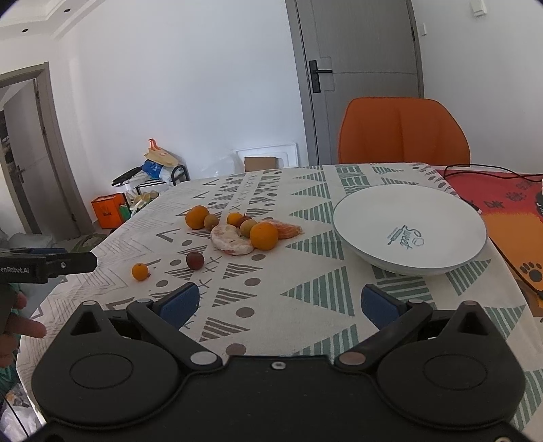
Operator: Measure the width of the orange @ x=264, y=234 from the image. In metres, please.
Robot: I'd say 0.038 m.
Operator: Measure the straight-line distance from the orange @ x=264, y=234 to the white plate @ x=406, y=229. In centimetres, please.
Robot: Roughly 19.5 cm.
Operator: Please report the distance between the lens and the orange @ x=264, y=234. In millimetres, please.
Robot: I'd estimate 329 mm.
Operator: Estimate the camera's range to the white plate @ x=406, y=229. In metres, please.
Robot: 0.320 m or so.
